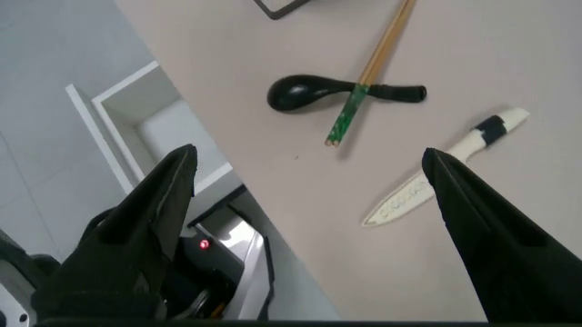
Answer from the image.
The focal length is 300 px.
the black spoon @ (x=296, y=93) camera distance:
329 mm
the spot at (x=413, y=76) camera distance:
372 mm
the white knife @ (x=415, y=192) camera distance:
322 mm
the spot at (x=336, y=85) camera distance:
331 mm
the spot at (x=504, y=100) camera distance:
368 mm
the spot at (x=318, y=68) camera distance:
368 mm
